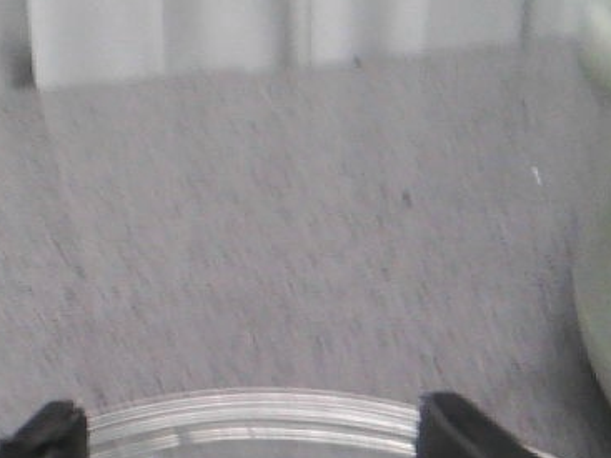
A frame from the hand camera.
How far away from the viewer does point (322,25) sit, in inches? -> Estimated at 21.2 in.
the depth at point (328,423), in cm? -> It's 24.1 cm away.
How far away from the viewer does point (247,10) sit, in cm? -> Estimated at 52.5 cm.
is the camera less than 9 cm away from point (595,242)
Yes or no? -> no
